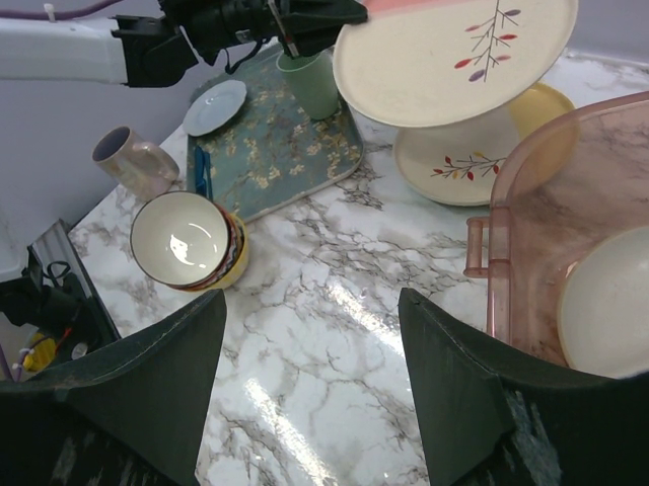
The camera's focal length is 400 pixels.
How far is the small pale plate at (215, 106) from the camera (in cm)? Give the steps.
Physical size ≈ 14.9 cm
Edge pixels: (185, 131), (245, 84)
Size in the image = √((245 − 185)² + (131 − 84)²) = 76 px
Distance = focal length × physical size ÷ size in the image = 400 × 14.9 ÷ 76 = 78.4 cm
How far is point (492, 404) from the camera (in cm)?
6.4
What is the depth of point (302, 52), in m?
0.440
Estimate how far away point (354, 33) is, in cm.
40.4
